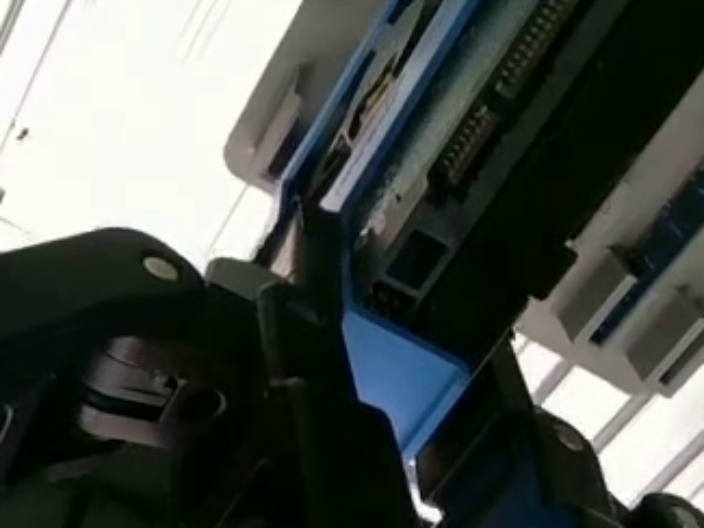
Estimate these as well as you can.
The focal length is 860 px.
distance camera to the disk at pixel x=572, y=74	11.2 centimeters
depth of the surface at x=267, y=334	10.8 centimeters
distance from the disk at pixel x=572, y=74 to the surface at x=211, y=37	22.5 centimeters
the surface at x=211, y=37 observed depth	31.5 centimeters
